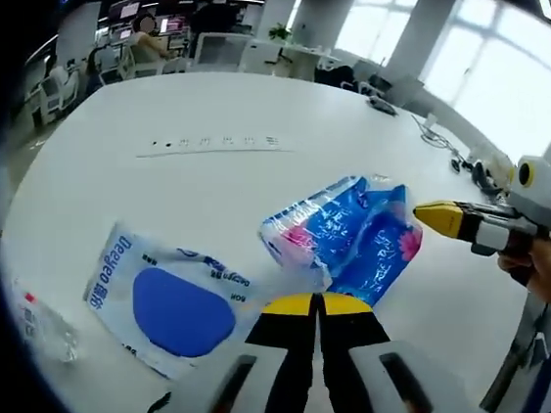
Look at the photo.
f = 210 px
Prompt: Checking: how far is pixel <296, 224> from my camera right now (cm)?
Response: 16.3 centimetres

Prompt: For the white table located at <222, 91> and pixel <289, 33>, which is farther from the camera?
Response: pixel <289, 33>

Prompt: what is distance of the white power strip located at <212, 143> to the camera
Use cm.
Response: 36.2 centimetres

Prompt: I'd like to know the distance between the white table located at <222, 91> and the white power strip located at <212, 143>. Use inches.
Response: 12.2 inches

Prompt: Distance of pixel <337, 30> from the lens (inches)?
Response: 120.0 inches

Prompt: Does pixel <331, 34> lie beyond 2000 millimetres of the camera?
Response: yes

